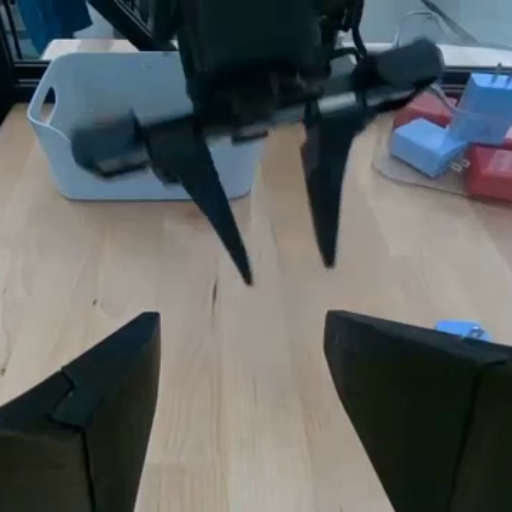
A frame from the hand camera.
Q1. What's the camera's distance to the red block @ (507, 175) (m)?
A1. 0.408m

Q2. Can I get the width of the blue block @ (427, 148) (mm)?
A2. 60mm

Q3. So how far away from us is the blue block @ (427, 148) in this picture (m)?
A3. 0.435m

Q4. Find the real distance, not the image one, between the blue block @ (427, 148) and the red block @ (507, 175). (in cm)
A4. 7.1cm

